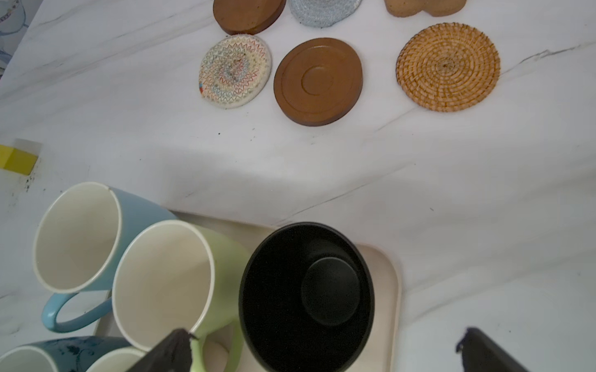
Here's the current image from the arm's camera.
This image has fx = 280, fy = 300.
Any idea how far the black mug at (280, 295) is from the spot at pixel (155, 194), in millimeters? 220 millimeters
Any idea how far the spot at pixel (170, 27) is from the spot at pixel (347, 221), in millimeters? 392 millimeters
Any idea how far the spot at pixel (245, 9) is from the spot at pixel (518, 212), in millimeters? 405 millimeters
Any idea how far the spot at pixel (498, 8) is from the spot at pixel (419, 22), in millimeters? 89 millimeters
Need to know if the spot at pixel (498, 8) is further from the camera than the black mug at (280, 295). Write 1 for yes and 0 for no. 1
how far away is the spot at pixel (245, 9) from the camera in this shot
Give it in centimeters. 39.6 centimeters
